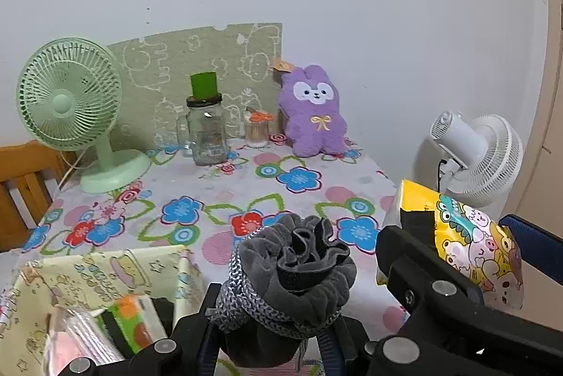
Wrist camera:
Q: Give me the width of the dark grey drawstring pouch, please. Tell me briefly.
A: Around 50 mm, I'd say.
